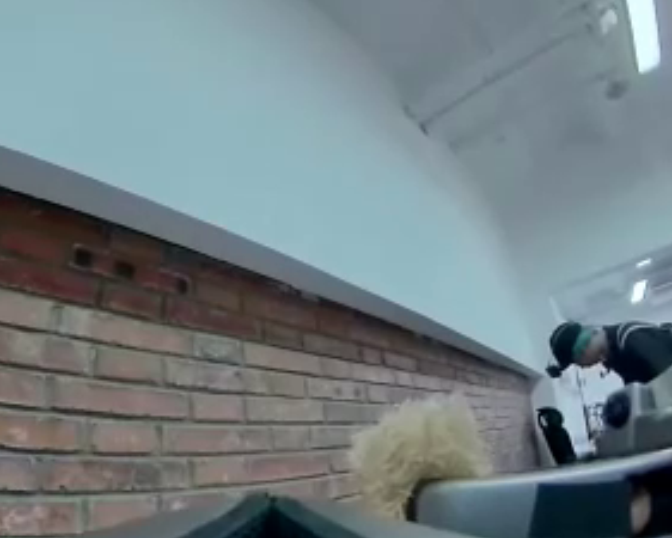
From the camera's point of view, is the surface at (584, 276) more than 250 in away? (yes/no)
no
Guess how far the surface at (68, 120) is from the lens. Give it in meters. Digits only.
0.452
